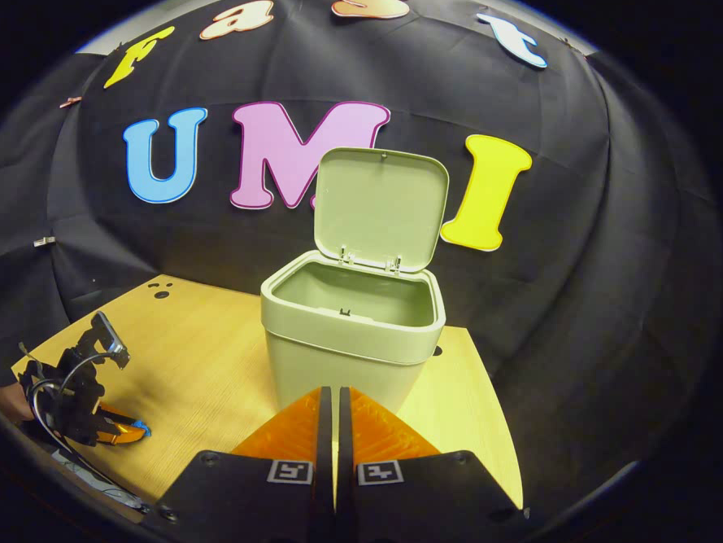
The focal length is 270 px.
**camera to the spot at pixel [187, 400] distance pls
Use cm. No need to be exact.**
33

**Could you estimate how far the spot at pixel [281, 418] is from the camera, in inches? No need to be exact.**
4

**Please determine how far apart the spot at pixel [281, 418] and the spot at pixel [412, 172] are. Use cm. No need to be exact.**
35

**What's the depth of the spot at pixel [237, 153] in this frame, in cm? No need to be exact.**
49

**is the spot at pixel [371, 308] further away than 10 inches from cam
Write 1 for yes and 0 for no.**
1

